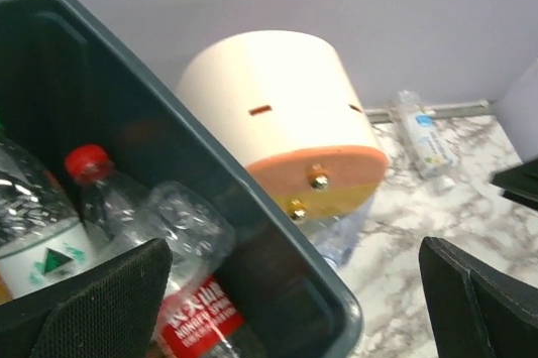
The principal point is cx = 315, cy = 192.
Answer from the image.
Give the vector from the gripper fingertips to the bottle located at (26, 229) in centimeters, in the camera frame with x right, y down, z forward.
[-19.1, 0.7, 14.9]
